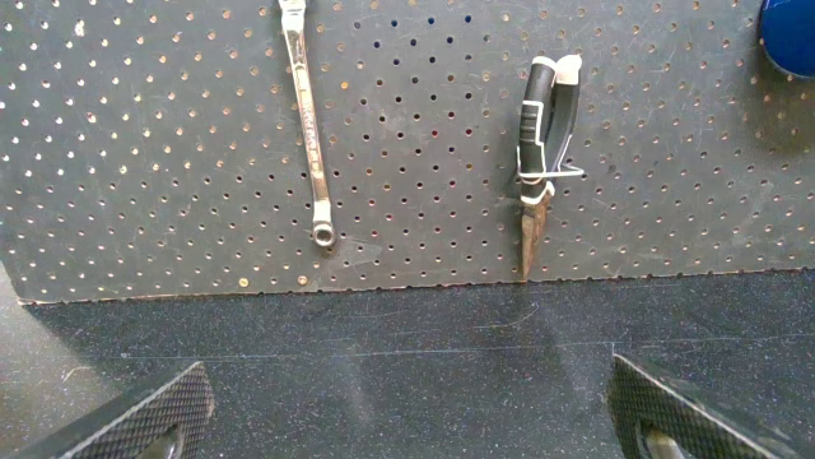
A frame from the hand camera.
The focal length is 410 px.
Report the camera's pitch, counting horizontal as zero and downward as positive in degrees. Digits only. 31
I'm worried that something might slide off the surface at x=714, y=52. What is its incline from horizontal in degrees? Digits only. 80
